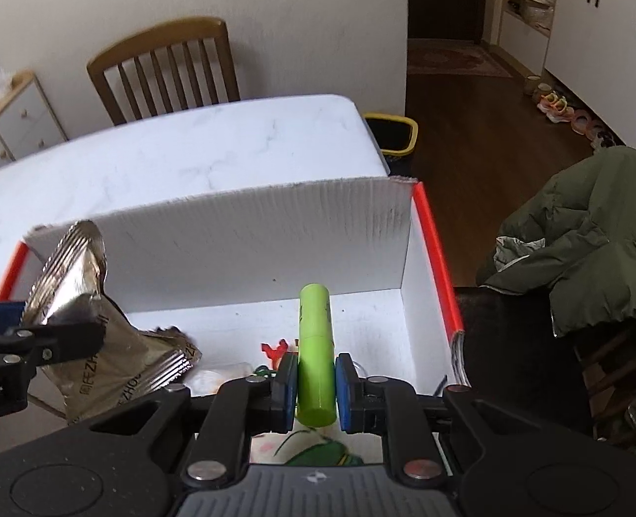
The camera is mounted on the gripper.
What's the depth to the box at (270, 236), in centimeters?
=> It's 22.6 centimeters away.
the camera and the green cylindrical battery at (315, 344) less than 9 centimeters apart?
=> No.
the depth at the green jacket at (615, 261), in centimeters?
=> 37.0 centimeters or so.
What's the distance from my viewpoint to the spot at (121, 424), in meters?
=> Maybe 0.069 meters.
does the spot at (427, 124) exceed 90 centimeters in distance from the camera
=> Yes.
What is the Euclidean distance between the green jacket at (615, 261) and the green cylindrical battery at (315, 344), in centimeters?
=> Just about 45.6 centimeters.
